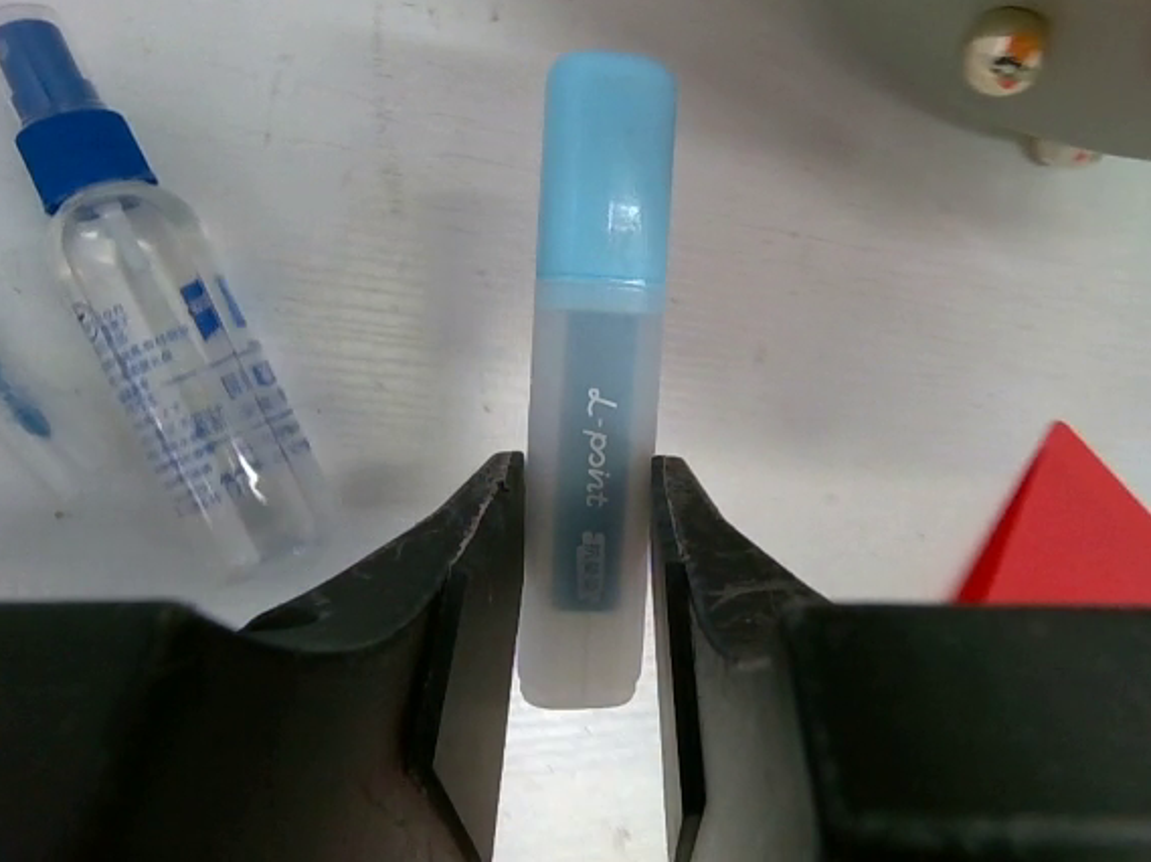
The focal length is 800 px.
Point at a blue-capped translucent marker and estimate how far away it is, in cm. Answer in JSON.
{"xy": [613, 102], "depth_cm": 13.8}
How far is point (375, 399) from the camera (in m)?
0.21
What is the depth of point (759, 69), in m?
0.26
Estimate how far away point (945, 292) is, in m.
0.29
